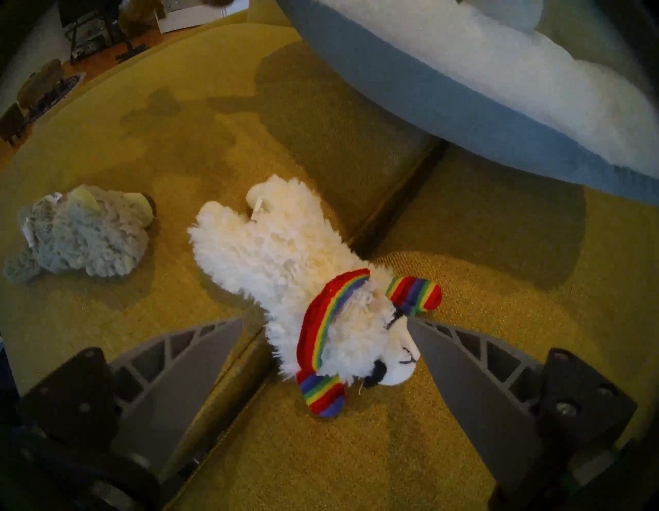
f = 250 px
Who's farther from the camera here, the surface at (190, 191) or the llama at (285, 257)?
surface at (190, 191)
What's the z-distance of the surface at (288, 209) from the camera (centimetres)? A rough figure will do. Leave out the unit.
16
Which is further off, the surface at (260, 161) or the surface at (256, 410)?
surface at (260, 161)
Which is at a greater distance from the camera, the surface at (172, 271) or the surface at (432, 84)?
surface at (172, 271)
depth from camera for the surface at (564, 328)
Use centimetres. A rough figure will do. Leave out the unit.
15
